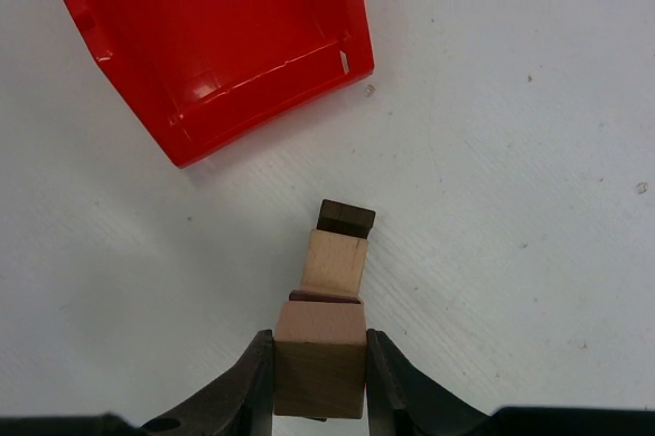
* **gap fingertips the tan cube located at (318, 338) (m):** 0.017
